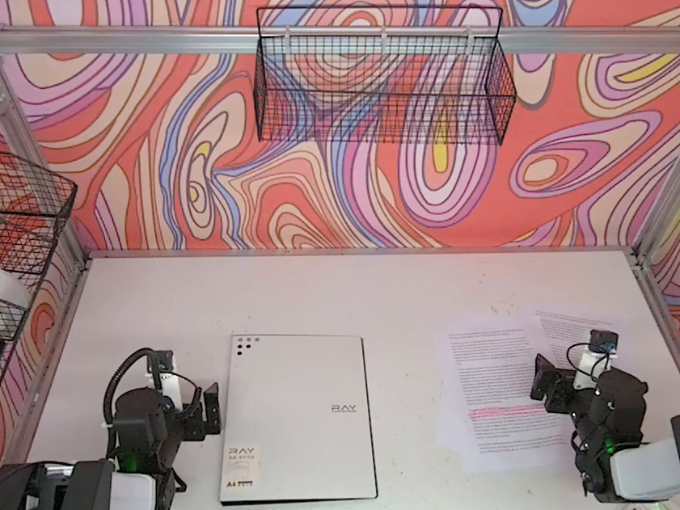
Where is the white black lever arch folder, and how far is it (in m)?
(297, 416), 0.996 m
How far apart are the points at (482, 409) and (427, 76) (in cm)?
57.1
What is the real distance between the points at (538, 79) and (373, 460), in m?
0.697
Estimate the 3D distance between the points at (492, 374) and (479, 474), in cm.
19.2
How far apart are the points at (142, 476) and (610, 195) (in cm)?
101.9
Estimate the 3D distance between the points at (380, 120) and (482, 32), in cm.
22.8
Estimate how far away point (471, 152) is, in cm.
112.1
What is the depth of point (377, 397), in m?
1.015
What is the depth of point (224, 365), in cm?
104.7
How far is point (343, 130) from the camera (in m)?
1.082
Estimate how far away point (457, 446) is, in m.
0.954
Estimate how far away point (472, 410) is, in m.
1.002
